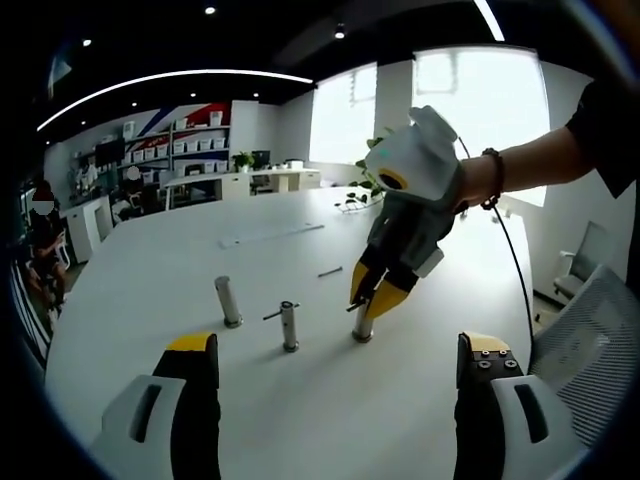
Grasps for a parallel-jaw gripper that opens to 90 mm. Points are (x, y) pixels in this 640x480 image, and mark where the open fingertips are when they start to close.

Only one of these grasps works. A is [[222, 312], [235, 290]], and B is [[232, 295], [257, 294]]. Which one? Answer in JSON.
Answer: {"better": "A", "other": "finger_hits_object"}

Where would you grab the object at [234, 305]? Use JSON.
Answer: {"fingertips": [[211, 304], [243, 297]]}

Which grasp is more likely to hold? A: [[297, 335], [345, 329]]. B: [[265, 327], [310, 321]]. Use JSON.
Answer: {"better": "B", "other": "finger_hits_object"}

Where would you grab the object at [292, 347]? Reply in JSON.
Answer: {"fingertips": [[272, 325], [304, 333]]}

